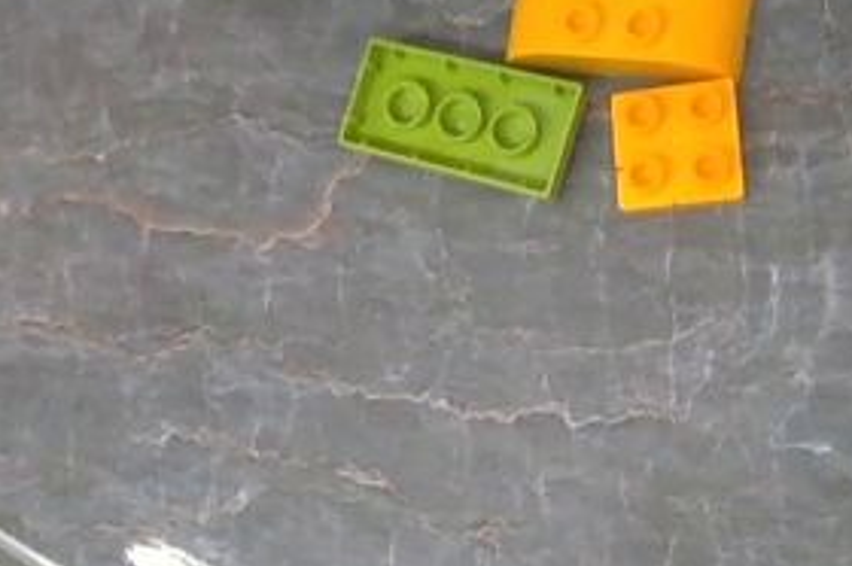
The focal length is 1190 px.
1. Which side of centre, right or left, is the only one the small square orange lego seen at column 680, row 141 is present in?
Right.
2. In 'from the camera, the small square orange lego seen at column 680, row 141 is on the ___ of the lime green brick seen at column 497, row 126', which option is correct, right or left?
Right.
